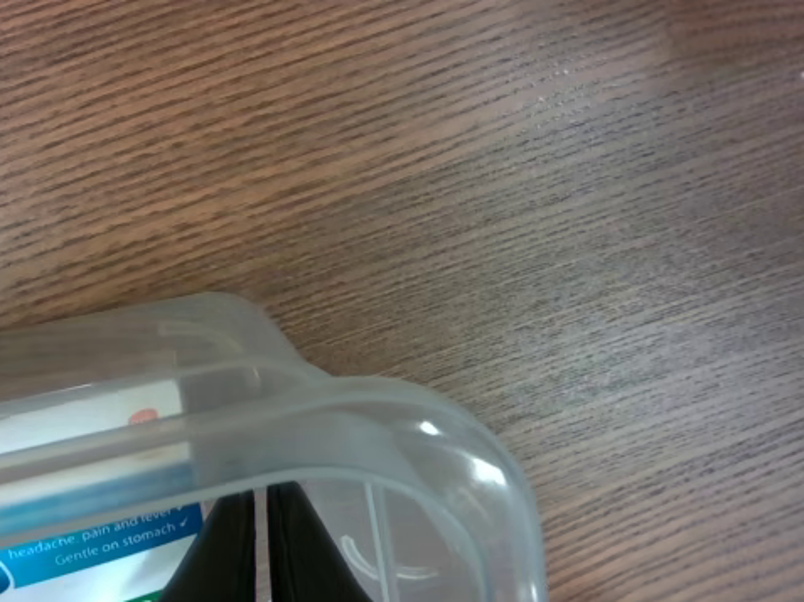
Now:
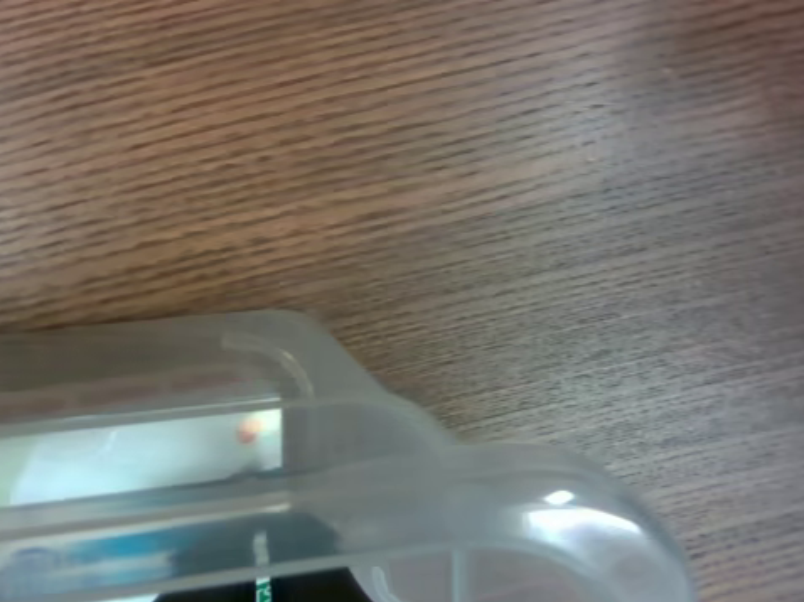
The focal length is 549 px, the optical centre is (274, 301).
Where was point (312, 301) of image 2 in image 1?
[244, 280]
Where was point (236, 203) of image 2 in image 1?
[156, 191]
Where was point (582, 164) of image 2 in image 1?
[496, 119]
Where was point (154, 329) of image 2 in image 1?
[89, 324]
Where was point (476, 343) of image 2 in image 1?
[413, 306]
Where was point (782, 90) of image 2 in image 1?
[683, 28]
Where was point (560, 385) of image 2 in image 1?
[502, 339]
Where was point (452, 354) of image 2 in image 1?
[391, 320]
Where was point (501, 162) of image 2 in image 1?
[415, 125]
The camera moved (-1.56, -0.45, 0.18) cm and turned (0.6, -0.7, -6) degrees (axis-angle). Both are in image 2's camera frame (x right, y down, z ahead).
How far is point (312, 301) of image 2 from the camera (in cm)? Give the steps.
Same point in image 1: (244, 280)
Lens distortion: small
Without the rotation = (244, 280) rotated by (-0.6, 0.7, 6) degrees = (253, 283)
Parallax in x = 253 - 312 = -59 px
Pixels from centre = 253 - 274 = -21 px
Depth = (focal length * move right - pixels from centre * move ahead) / parallax = (549 * (-1.56) - (-21) * 0.18) / (-59) = (-856.44 - (-3.78)) / (-59) = -852.66 / (-59) = 14.5 cm
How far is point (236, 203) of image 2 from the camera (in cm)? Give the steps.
Same point in image 1: (156, 191)
Lens distortion: small
Without the rotation = (156, 191) rotated by (-0.6, 0.7, 6) degrees = (175, 186)
Parallax in x = 175 - 236 = -61 px
Pixels from centre = 175 - 274 = -99 px
Depth = (focal length * move right - pixels from centre * move ahead) / parallax = (549 * (-1.56) - (-99) * 0.18) / (-61) = (-856.44 - (-17.82)) / (-61) = -838.62 / (-61) = 13.7 cm
